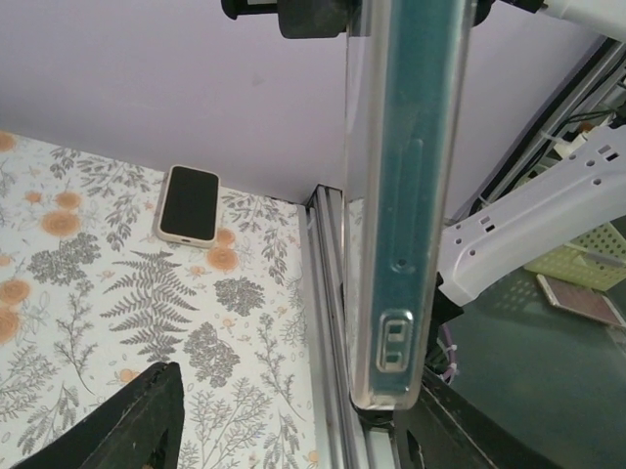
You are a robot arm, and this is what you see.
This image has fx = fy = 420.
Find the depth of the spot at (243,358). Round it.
Roughly 18 in.
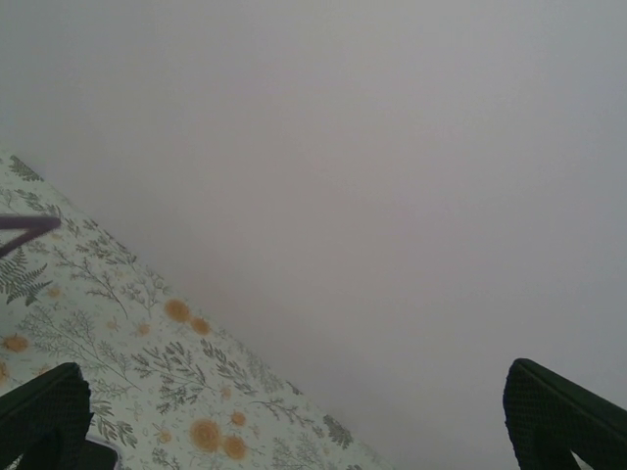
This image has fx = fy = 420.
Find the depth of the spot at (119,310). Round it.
Roughly 21 in.
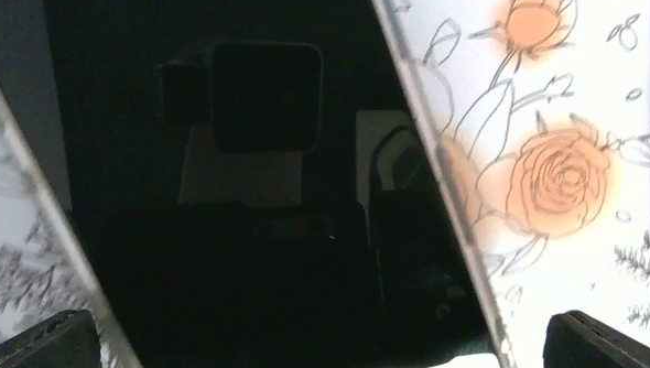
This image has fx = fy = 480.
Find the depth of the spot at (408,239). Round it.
Roughly 4 in.
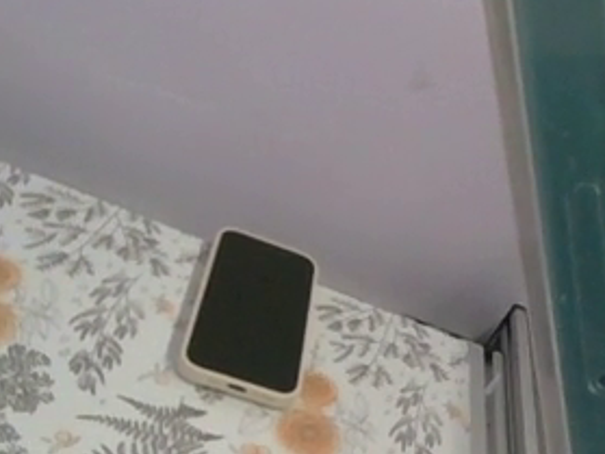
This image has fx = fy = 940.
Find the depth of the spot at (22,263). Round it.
Roughly 24 in.
